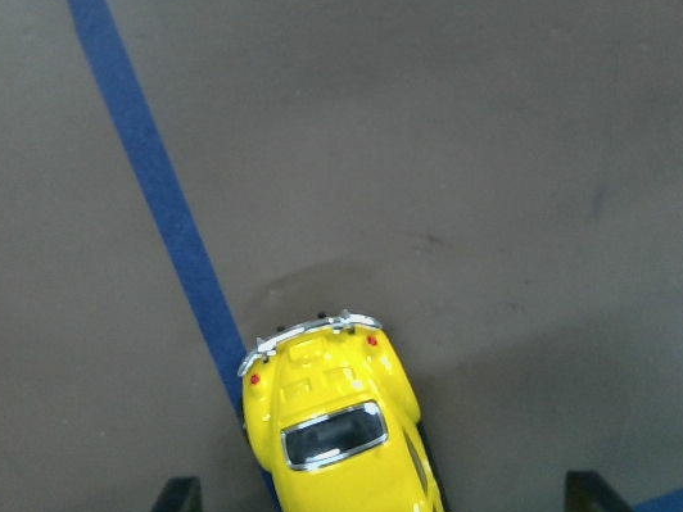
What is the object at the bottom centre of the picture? It is a yellow toy car.
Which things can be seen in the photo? A yellow toy car, blue tape lines on a grey-brown surface, and two dark gripper tips.
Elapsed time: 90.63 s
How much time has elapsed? The elapsed time is 90.63 s.
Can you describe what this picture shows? A yellow toy car sits on a grey-brown surface beside a strip of blue tape, with dark gripper tips at the bottom edge.
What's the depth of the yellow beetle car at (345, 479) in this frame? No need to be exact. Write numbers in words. Six inches
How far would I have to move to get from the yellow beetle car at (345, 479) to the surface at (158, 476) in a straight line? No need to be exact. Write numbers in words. Three inches
